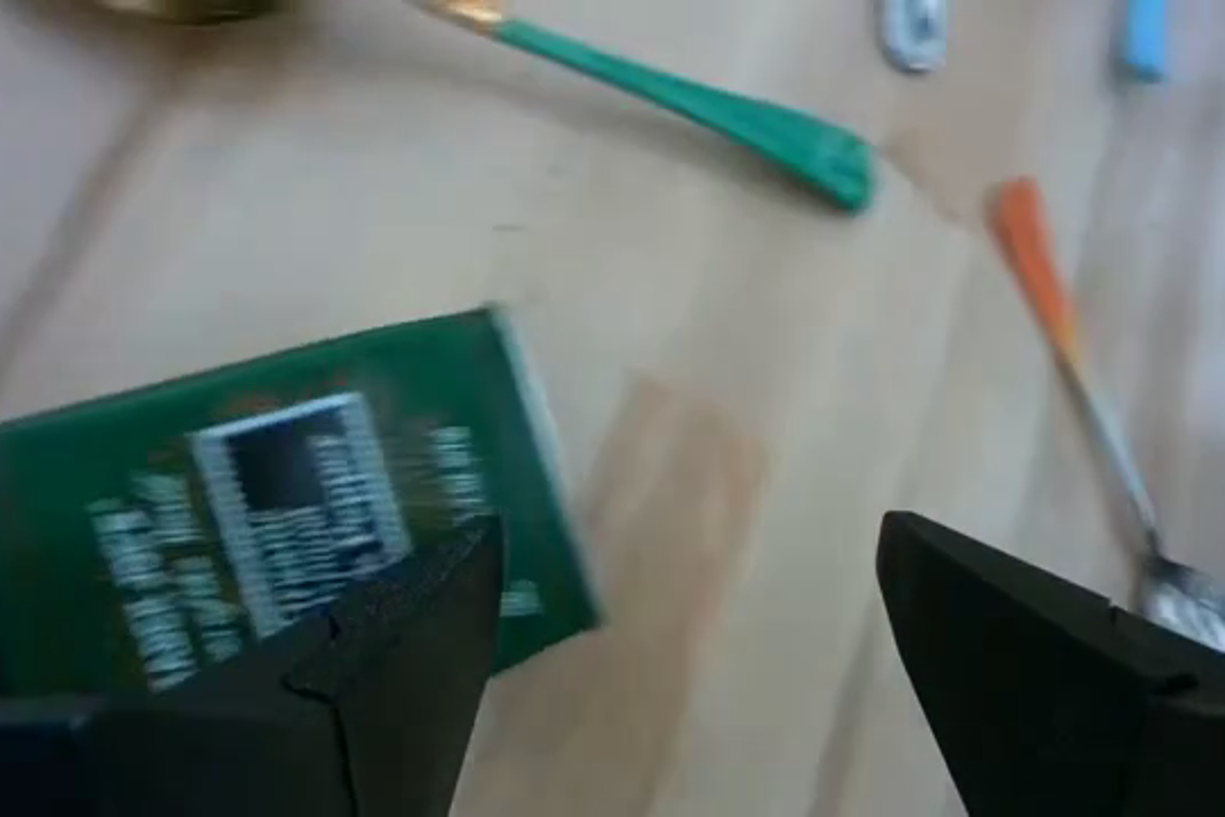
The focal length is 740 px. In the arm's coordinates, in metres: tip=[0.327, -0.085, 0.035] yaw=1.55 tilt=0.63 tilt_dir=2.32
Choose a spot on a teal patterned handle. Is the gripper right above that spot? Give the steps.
Teal patterned handle: at (804, 144)
Where the gripper would land: (565, 524)
Gap right in the image ~ 0.058 m
Gap up in the image ~ 0.089 m
Image right, in the arm's axes = (cos(yaw), sin(yaw)) = (cos(1.55), sin(1.55)) = (0.021, 1.000)
Image up, in the arm's axes = (-sin(yaw), cos(yaw)) = (-1.000, 0.021)
Move = gap right * image right + gap up * image up = 0.058 * (0.021, 1.000) + 0.089 * (-1.000, 0.021) = (-0.088, 0.060) m
Target = tip + move = (0.327, -0.085) + (-0.088, 0.060) = (0.239, -0.025) m
Distance to move = sqrt((-0.088)**2 + 0.060**2) = 0.107 m
Lined up (within 0.02 m)? 0.107 >= 0.02, so no
